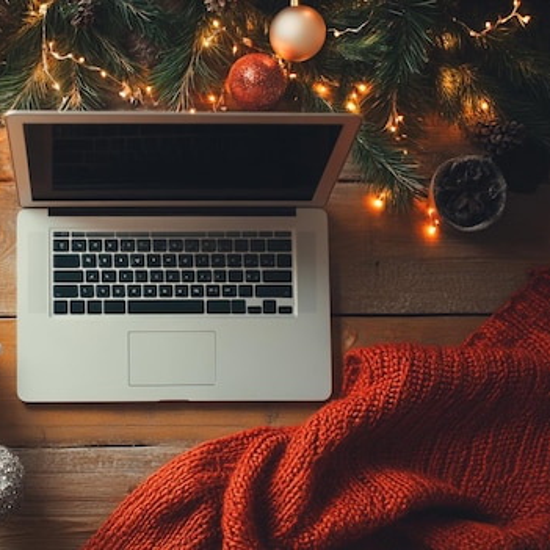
What's the depth of the spot at pixel x=119, y=262 in this frame?
1. 1.52 metres
2. 6.86 metres
3. 3.23 metres
1

What's the depth of the laptop in this frame?
1. 2.21 metres
2. 1.53 metres
3. 1.05 metres
2

What's the depth of the spot at pixel x=307, y=137 in this frame?
1. 1.41 metres
2. 0.73 metres
1

What's the depth of the laptop keyboard in this frame?
1. 2.70 metres
2. 1.53 metres
3. 0.86 metres
4. 4.77 metres
2

What's the depth of the spot at pixel x=163, y=248 in this frame?
1. 1.53 metres
2. 2.38 metres
3. 0.98 metres
4. 0.63 metres
1

What's the depth of the spot at pixel x=364, y=326 in this frame?
1. 0.84 metres
2. 1.56 metres
2

Measure how far the spot at pixel x=163, y=248 and the spot at pixel x=364, y=326 are from each other.
1. 0.07 metres
2. 0.10 metres
3. 0.16 metres
4. 0.24 metres
4

